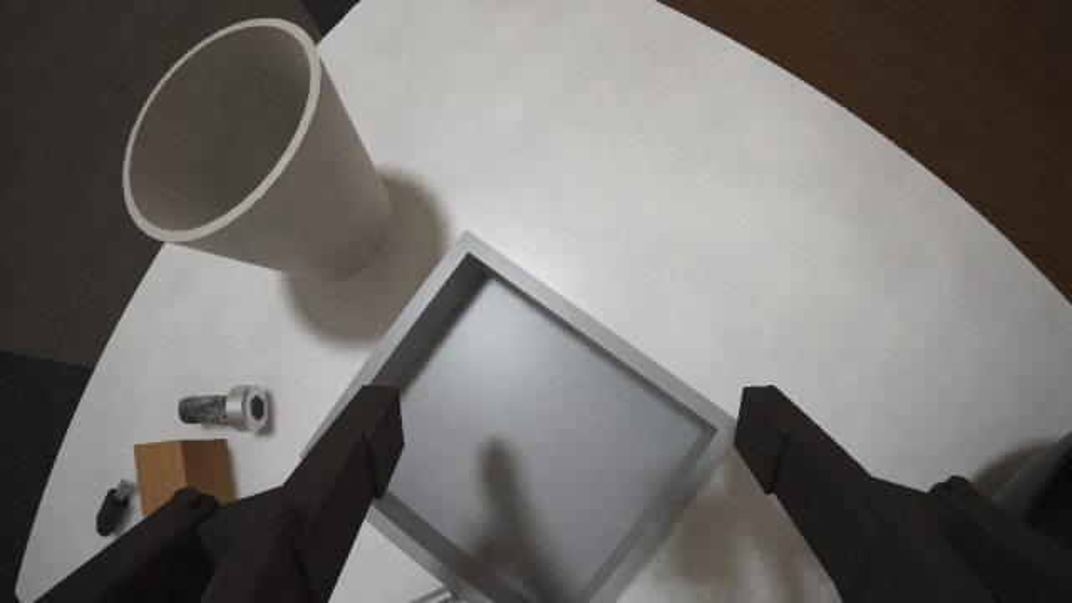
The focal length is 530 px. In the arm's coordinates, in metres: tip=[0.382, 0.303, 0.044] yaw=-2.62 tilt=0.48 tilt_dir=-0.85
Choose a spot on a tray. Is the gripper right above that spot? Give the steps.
Tray: at (530, 438)
Where the gripper would land: (578, 418)
Gap right in the image ~ -0.017 m
Gap up in the image ~ -0.007 m
Image right, in the arm's axes = (cos(yaw), sin(yaw)) = (cos(-2.62), sin(-2.62)) = (-0.867, -0.498)
Image up, in the arm's axes = (-sin(yaw), cos(yaw)) = (0.498, -0.867)
Move = gap right * image right + gap up * image up = -0.017 * (-0.867, -0.498) + (-0.007) * (0.498, -0.867) = (0.011, 0.015) m
New position = tip + move = (0.382, 0.303) + (0.011, 0.015) = (0.393, 0.318) m
Distance to move = sqrt(0.011**2 + 0.015**2) = 0.019 m
Lined up (within 0.02 m)? 0.019 < 0.02, so yes
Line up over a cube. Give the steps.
Cube: at (181, 469)
Where the gripper would land: (578, 418)
Gap right in the image ~ -0.147 m
Gap up in the image ~ -0.026 m
Image right, in the arm's axes = (cos(yaw), sin(yaw)) = (cos(-2.62), sin(-2.62)) = (-0.867, -0.498)
Image up, in the arm's axes = (-sin(yaw), cos(yaw)) = (0.498, -0.867)
Move = gap right * image right + gap up * image up = -0.147 * (-0.867, -0.498) + (-0.026) * (0.498, -0.867) = (0.115, 0.096) m
New position = tip + move = (0.382, 0.303) + (0.115, 0.096) = (0.497, 0.399) m
Distance to move = sqrt(0.115**2 + 0.096**2) = 0.150 m
Lined up to begin with (within 0.02 m)? 0.150 >= 0.02, so no
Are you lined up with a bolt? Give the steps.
Bolt: at (225, 409)
Where the gripper would land: (578, 418)
Gap right in the image ~ -0.136 m
Gap up in the image ~ -0.002 m
Image right, in the arm's axes = (cos(yaw), sin(yaw)) = (cos(-2.62), sin(-2.62)) = (-0.867, -0.498)
Image up, in the arm's axes = (-sin(yaw), cos(yaw)) = (0.498, -0.867)
Move = gap right * image right + gap up * image up = -0.136 * (-0.867, -0.498) + (-0.002) * (0.498, -0.867) = (0.117, 0.069) m
New position = tip + move = (0.382, 0.303) + (0.117, 0.069) = (0.499, 0.372) m
Distance to move = sqrt(0.117**2 + 0.069**2) = 0.136 m
Lined up (within 0.02 m)? 0.136 >= 0.02, so no
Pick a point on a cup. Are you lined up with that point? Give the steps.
Cup: at (238, 141)
Where the gripper would land: (578, 418)
Gap right in the image ~ -0.122 m
Gap up in the image ~ 0.095 m
Image right, in the arm's axes = (cos(yaw), sin(yaw)) = (cos(-2.62), sin(-2.62)) = (-0.867, -0.498)
Image up, in the arm's axes = (-sin(yaw), cos(yaw)) = (0.498, -0.867)
Move = gap right * image right + gap up * image up = -0.122 * (-0.867, -0.498) + 0.095 * (0.498, -0.867) = (0.153, -0.022) m
New position = tip + move = (0.382, 0.303) + (0.153, -0.022) = (0.535, 0.281) m
Distance to move = sqrt(0.153**2 + (-0.022)**2) = 0.155 m
Lined up (within 0.02 m)? 0.155 >= 0.02, so no
